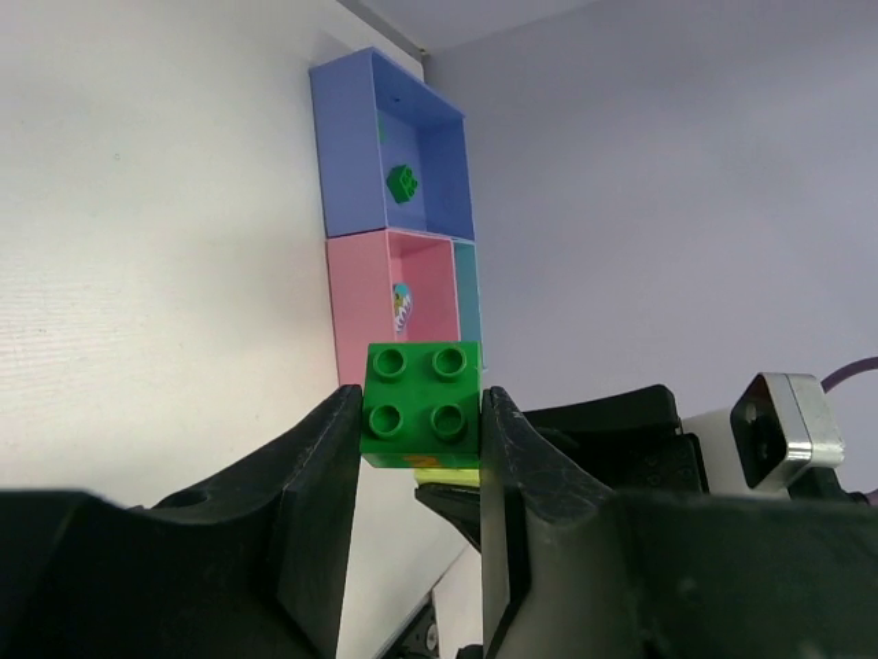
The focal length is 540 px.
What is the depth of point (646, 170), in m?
0.691
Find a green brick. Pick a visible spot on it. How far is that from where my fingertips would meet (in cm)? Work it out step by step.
Where the fingertips would meet: at (413, 399), depth: about 14.9 cm
Green brick: at (421, 391), depth: about 14.2 cm
Forward = object depth - fingertip depth = 14.2 - 14.9 = -0.7 cm
Right of the fingertips: about 0.2 cm
Down from the fingertips: about -0.3 cm
Distance = sqrt(forward^2 + right^2 + down^2) = sqrt((-0.7)^2 + 0.2^2 + (-0.3)^2) = 0.8 cm
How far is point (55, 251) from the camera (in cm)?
30.0
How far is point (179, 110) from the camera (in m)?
0.379
